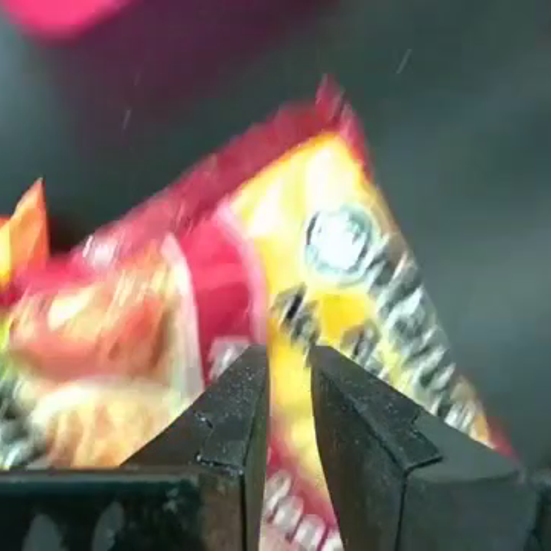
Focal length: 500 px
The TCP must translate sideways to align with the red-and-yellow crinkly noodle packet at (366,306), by 0.7 in right.
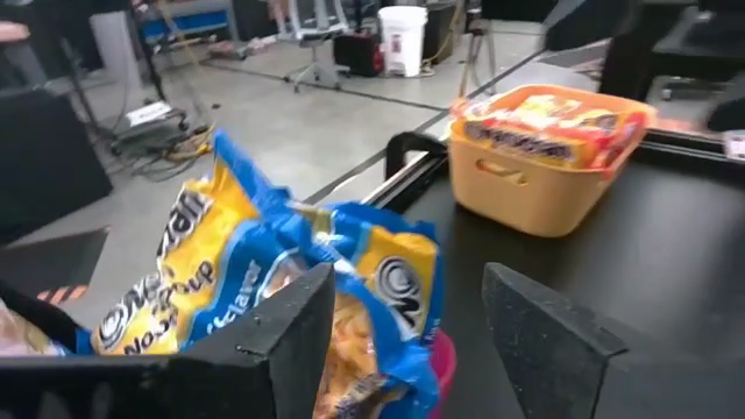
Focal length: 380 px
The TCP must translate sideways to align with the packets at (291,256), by 1.6 in left.
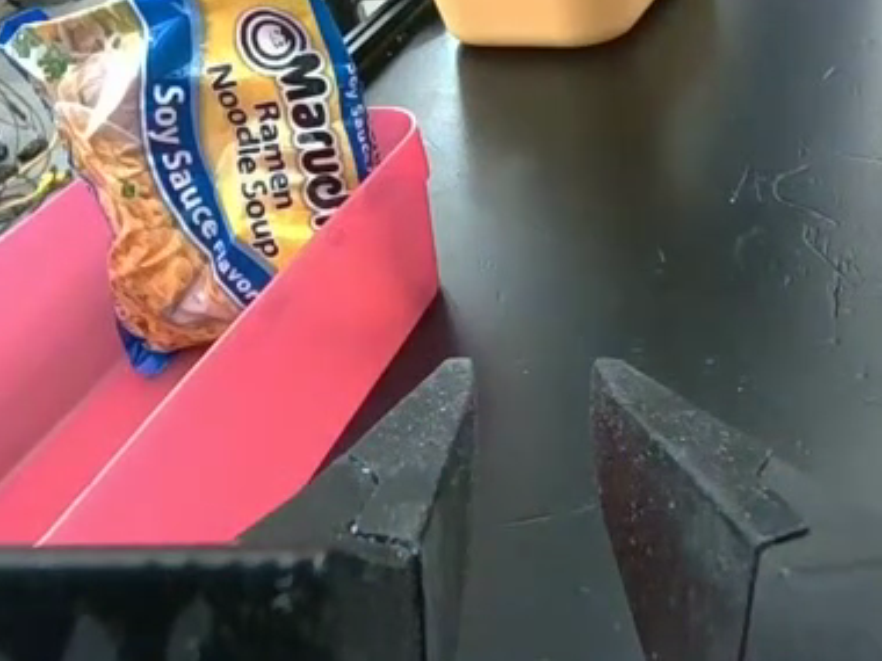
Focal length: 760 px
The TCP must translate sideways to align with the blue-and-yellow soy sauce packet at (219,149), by 3.7 in left.
